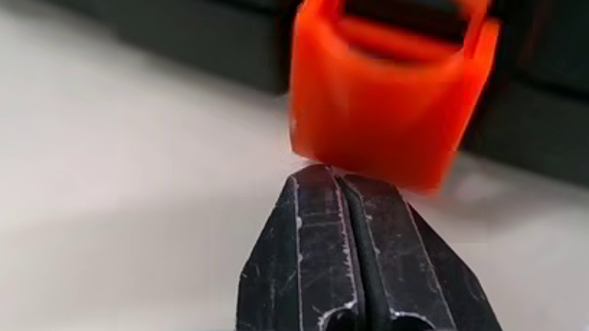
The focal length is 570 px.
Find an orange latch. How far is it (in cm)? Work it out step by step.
Location: (388, 89)
Edges: (292, 45), (481, 95)
Span in pixels = sqrt((481 - 292)^2 + (95 - 45)^2) = 196 px
True span ≈ 2.7 cm
Depth = focal length * true span / span in pixels = 570 * 2.7 / 196 = 7.9 cm
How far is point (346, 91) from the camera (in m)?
0.082
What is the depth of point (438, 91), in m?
0.077
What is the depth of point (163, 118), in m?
0.112
